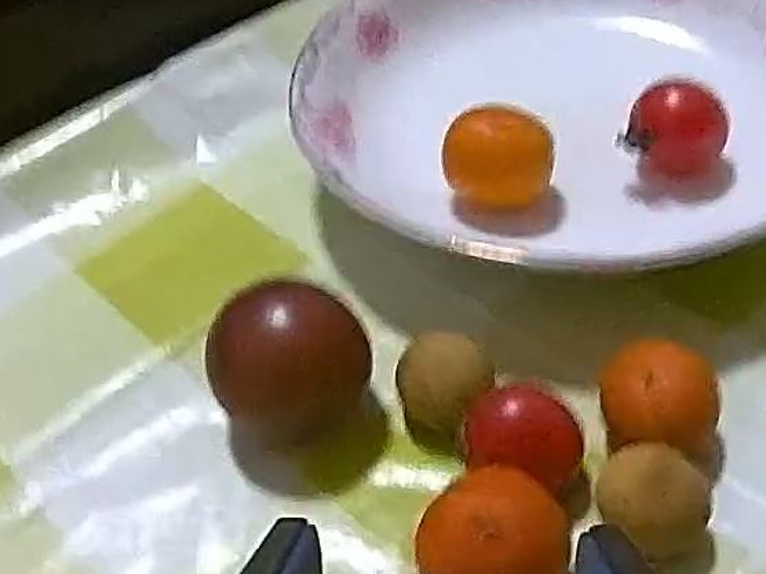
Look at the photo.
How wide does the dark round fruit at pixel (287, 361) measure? 1.6 inches.
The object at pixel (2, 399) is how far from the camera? 10.8 inches.
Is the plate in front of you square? No, the plate is round.
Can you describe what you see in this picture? Several small round fruits in red, orange, tan and dark purple-brown sit on a shiny checkered tablecloth and on a white plate with pink decorations, with two dark gripper tips at the bottom edge.
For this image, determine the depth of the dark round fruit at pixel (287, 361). 9.6 inches.
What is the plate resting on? A checkered tablecloth.
